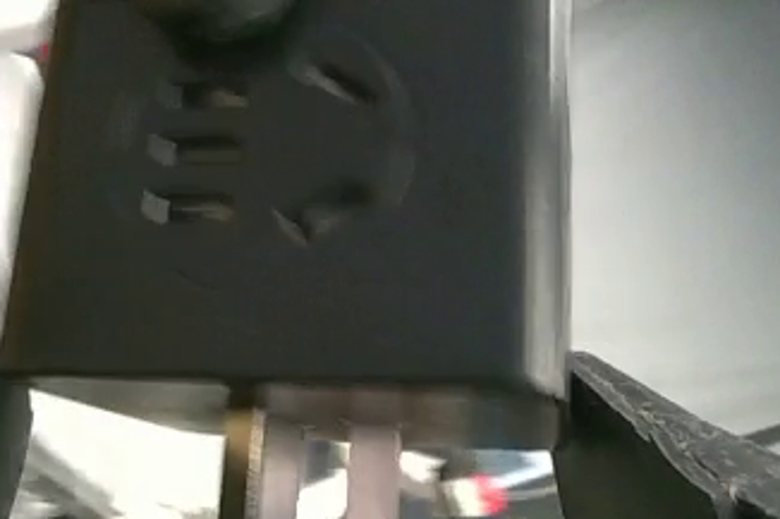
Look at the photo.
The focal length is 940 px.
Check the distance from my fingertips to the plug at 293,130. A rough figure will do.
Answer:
6 centimetres.
